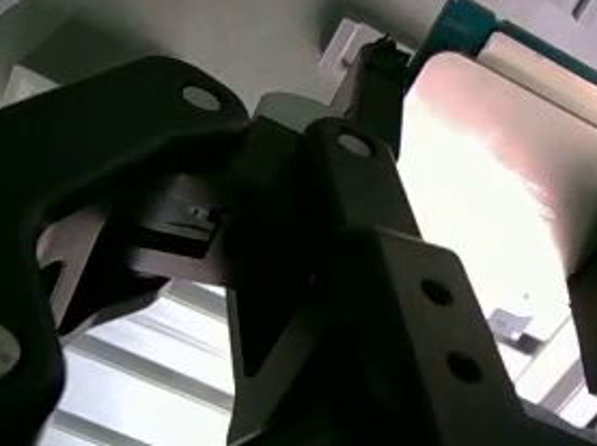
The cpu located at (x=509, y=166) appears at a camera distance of 0.141m.
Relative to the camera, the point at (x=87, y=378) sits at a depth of 0.330m.
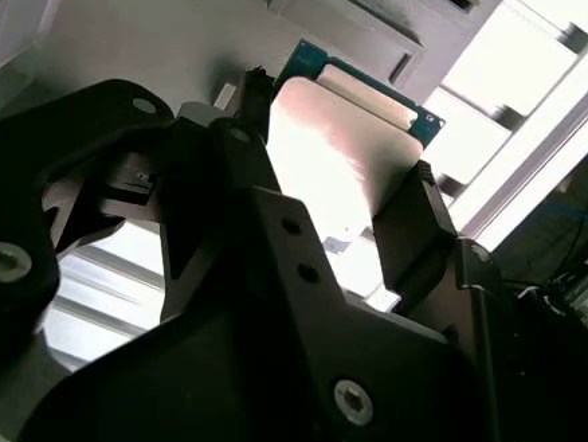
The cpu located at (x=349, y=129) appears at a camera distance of 0.142m.
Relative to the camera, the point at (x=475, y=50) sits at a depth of 0.208m.
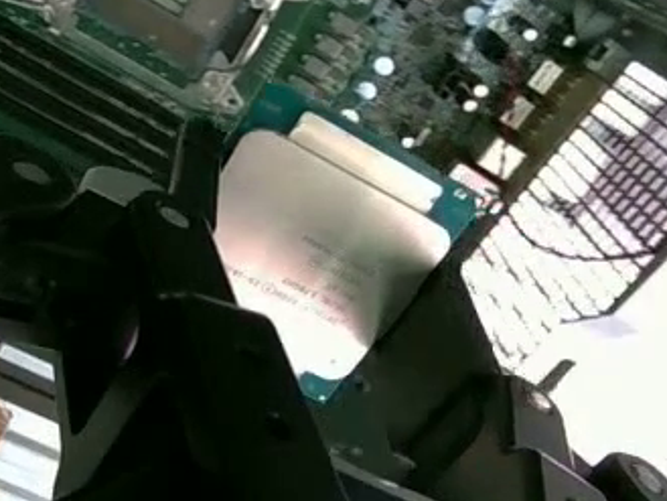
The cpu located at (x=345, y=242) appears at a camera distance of 0.148m.
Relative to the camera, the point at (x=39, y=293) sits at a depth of 0.103m.
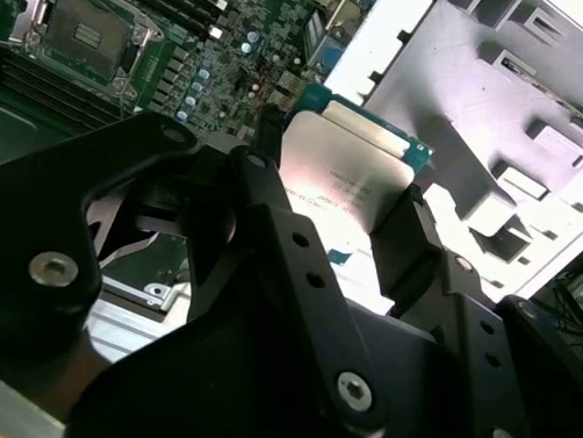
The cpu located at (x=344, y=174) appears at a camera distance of 0.149m.
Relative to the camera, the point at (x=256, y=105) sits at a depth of 0.378m.
